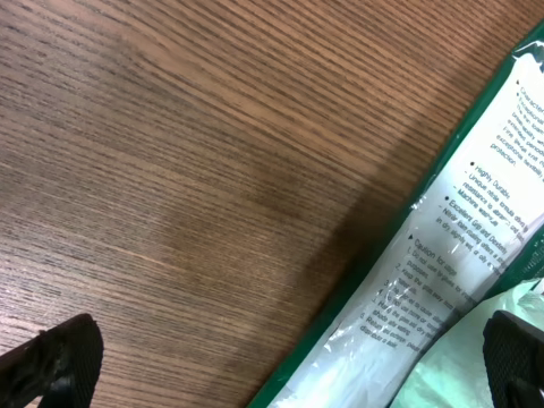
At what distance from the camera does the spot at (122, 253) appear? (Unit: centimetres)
13.2 cm
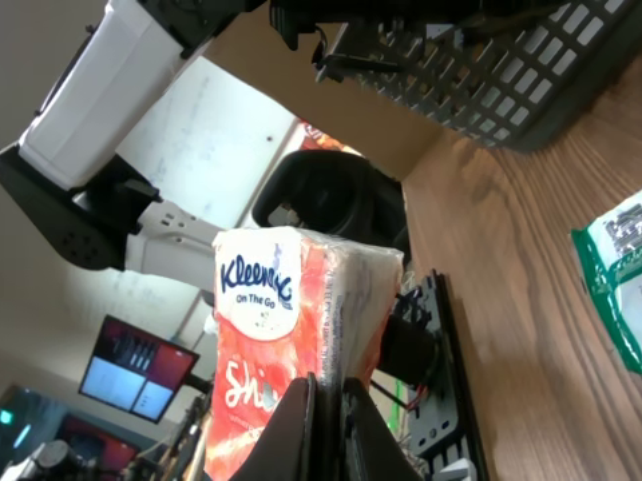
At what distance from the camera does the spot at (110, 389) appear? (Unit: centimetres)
166.5 cm
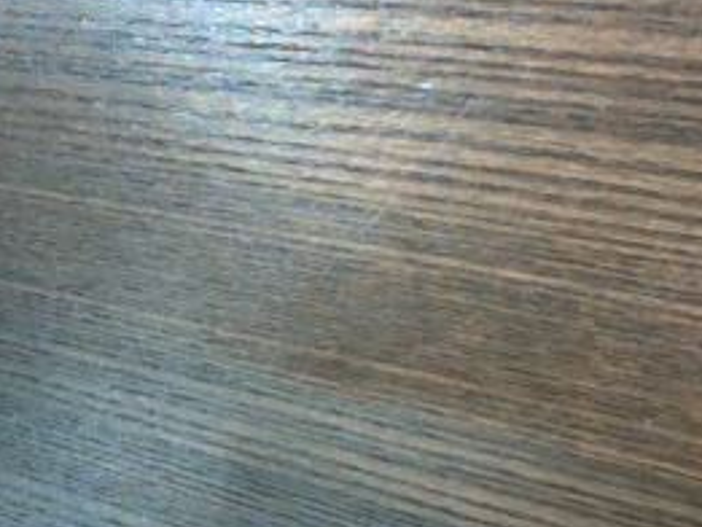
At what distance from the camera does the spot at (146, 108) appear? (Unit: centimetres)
11.6 cm
